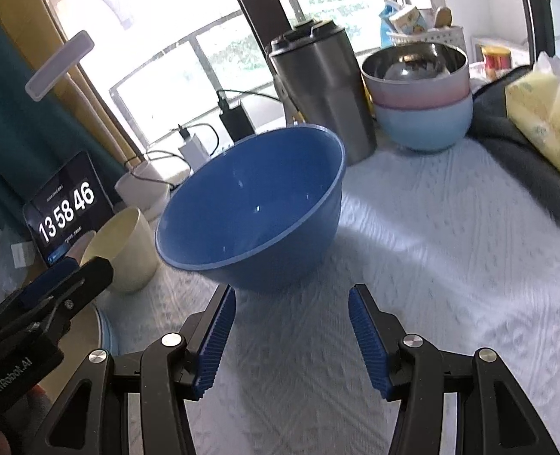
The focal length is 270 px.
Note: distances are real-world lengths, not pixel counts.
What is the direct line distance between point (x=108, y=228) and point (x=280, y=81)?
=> Looks like 31 centimeters.
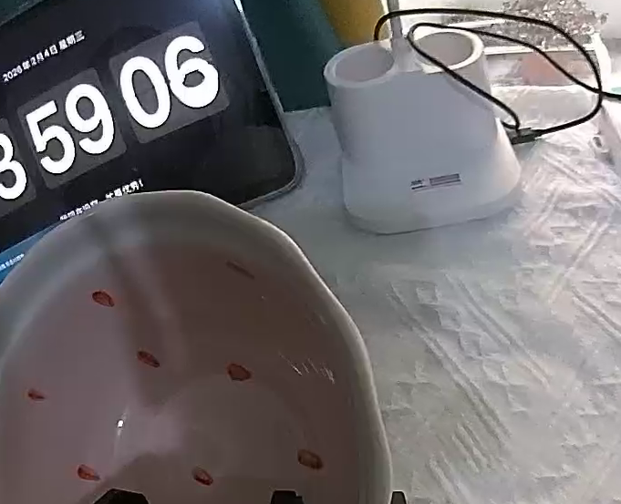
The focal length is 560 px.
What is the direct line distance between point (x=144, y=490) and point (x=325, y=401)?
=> Looks like 6 centimeters.
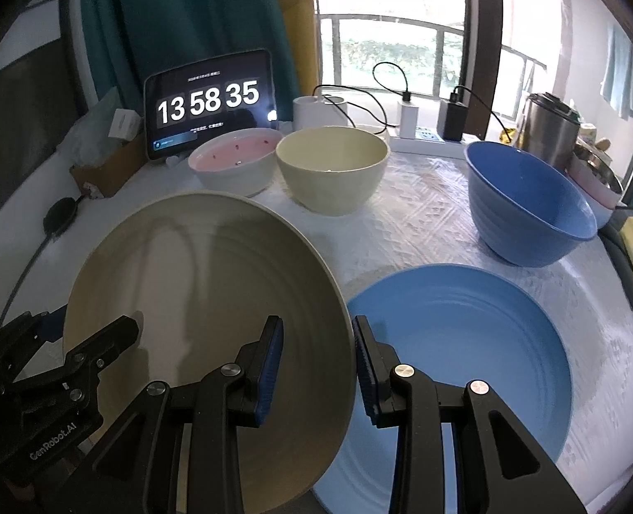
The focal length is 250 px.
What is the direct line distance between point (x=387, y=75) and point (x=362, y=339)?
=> Looks like 205 centimeters.
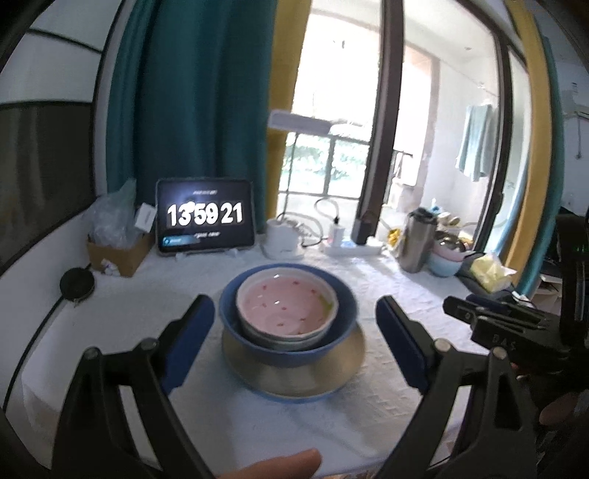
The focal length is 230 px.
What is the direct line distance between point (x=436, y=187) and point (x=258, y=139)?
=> Looks like 251 centimeters.
